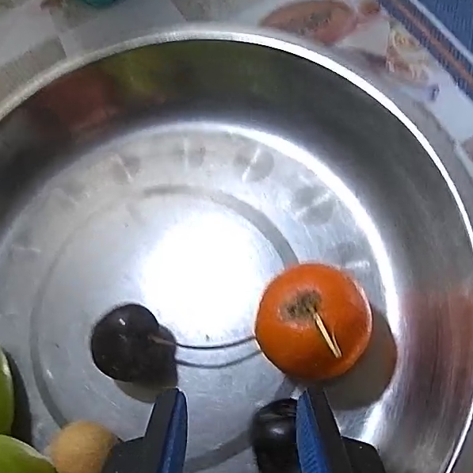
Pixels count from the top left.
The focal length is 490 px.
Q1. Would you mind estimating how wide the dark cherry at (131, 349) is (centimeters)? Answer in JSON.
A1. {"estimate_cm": 2.9}

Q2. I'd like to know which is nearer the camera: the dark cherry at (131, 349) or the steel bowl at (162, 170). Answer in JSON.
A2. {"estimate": "dark cherry"}

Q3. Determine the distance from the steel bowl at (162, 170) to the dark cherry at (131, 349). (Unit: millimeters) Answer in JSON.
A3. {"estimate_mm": 81}

